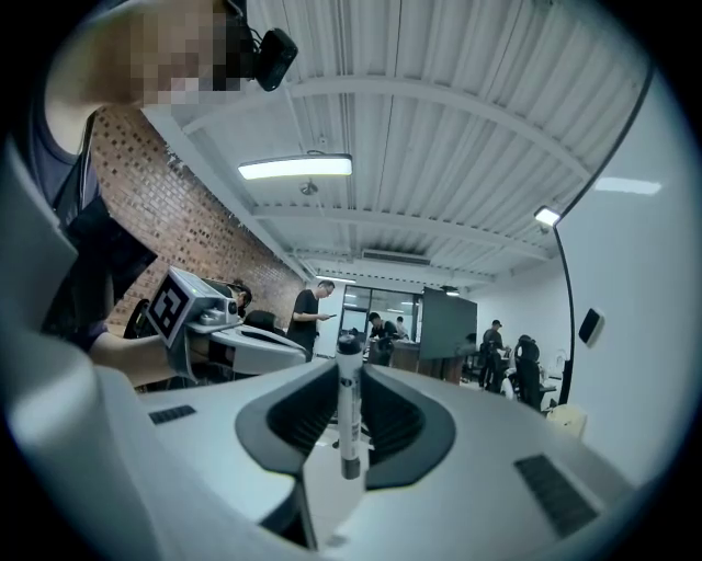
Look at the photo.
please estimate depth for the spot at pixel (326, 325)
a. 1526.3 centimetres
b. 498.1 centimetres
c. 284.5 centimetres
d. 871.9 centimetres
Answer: b
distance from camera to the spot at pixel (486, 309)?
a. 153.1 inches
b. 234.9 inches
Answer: a
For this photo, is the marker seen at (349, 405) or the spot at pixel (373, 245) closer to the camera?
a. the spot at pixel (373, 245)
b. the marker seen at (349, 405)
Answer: b
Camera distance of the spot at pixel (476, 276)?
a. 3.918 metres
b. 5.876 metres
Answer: a
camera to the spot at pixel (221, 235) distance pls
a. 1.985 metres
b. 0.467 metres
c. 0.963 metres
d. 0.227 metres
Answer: a
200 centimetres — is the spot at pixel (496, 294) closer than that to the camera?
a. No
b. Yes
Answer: a
